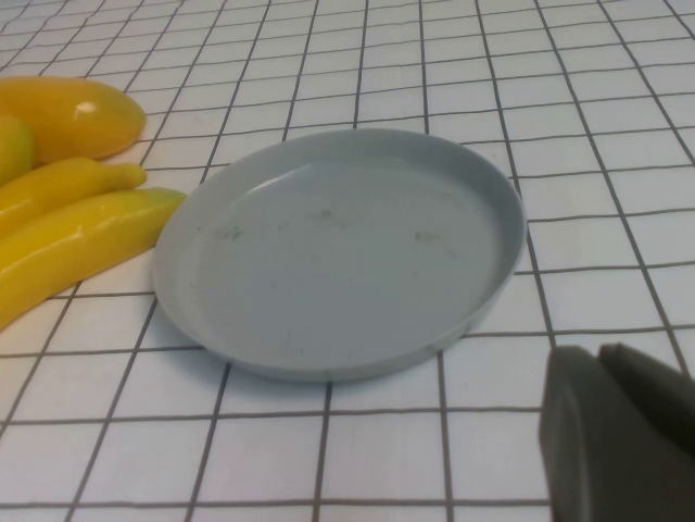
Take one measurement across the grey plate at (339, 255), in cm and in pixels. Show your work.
Real size ≈ 18.2 cm
Edge pixels: (154, 263), (521, 246)
Size in the image = √((521 − 154)² + (263 − 246)²) = 367 px
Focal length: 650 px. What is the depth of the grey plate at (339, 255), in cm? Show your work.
Depth = focal length × real size / size in the image = 650 × 18.2 / 367 = 32.2 cm
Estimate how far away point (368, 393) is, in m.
0.276
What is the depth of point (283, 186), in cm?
38.9
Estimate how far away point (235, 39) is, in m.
0.556
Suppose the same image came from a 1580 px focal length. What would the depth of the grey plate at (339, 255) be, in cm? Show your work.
Depth = focal length × real size / size in the image = 1580 × 18.2 / 367 = 78.4 cm
